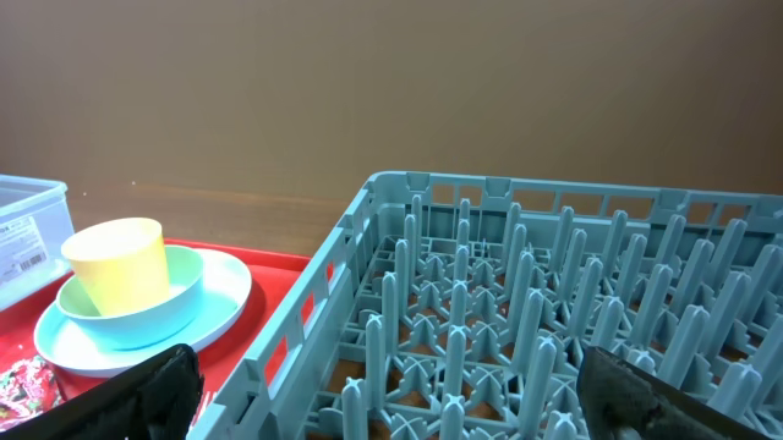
Compared with the spot now at the image centre, does the small light blue bowl near (131, 330) slip out of the picture earlier or later when the camera turns left?
[A] earlier [B] later
B
Would a small pan to the right move the small light blue bowl near (131, 330) closer to the edge of the picture?
[A] no [B] yes
B
